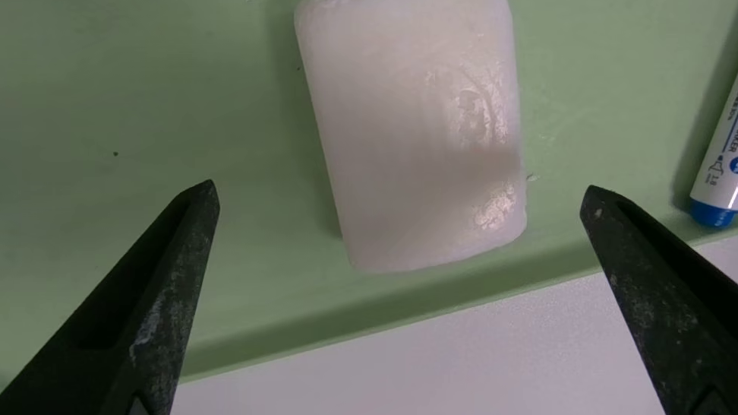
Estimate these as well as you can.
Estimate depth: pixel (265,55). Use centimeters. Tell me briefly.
The range from the camera to pixel (265,55) is 15.7 centimeters.
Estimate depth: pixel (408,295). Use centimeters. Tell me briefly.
The range from the camera to pixel (408,295) is 18.9 centimeters.
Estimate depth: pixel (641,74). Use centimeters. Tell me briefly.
The range from the camera to pixel (641,74) is 16.8 centimeters.
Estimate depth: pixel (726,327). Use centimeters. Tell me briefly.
The range from the camera to pixel (726,327) is 8.0 centimeters.
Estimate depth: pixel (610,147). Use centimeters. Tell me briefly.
The range from the camera to pixel (610,147) is 17.6 centimeters.
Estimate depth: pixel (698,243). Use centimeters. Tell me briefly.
The range from the camera to pixel (698,243) is 19.0 centimeters.
